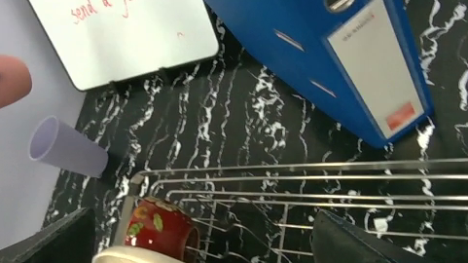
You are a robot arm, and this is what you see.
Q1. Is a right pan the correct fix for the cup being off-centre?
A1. no

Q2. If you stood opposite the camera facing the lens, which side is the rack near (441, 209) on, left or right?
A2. left

